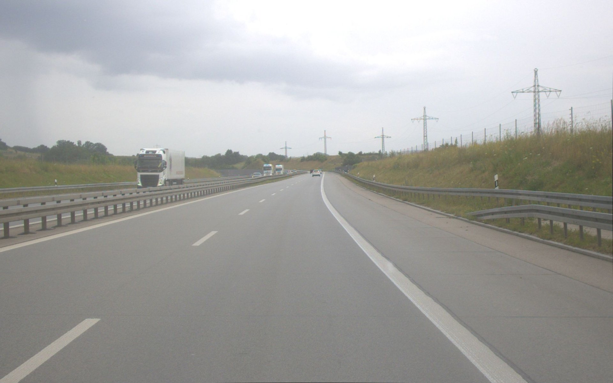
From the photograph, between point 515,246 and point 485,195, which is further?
point 485,195

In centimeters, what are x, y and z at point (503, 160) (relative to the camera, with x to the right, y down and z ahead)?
(933, -127, 5119)

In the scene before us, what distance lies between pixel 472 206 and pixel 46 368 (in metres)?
33.9

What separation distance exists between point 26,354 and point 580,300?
7.09 meters

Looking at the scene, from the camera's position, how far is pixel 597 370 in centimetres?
847

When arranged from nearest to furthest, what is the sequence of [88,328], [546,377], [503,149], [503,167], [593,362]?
[546,377], [593,362], [88,328], [503,167], [503,149]

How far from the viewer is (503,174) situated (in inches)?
1885

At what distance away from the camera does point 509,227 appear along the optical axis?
2975 centimetres

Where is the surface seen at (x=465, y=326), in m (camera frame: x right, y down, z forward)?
(1.64, 1.40, 11.13)

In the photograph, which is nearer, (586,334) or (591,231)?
(586,334)

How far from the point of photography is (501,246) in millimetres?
23389

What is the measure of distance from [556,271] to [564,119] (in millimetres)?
31008

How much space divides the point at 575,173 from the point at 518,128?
12.0 m

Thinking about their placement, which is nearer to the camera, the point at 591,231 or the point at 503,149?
the point at 591,231

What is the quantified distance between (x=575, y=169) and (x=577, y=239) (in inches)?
702

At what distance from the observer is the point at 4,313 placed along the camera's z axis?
11.7 m

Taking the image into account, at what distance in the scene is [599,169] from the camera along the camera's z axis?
38217 millimetres

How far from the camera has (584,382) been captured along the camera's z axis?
26.7 ft

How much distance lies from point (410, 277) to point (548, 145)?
1233 inches

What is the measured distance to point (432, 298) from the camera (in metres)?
13.5

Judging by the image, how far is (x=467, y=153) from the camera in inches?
2594

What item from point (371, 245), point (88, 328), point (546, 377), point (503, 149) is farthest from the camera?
point (503, 149)

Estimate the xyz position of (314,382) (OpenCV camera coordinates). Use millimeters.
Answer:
(69, 1424, 8061)
